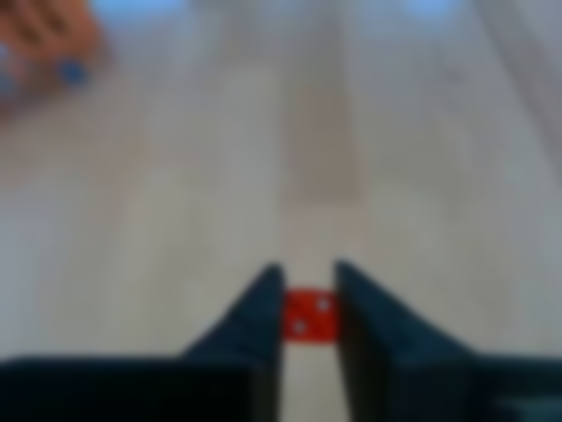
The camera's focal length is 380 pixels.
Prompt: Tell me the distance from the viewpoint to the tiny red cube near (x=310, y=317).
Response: 0.09 meters

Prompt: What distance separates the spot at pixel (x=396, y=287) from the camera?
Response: 0.20 meters

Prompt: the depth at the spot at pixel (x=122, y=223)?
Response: 0.24 meters

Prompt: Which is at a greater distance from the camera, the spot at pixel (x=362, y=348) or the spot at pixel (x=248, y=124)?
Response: the spot at pixel (x=248, y=124)

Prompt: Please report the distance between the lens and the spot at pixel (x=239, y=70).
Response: 0.31 meters

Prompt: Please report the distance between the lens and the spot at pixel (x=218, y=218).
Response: 0.24 meters

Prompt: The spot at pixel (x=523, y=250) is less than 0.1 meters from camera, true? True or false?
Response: false

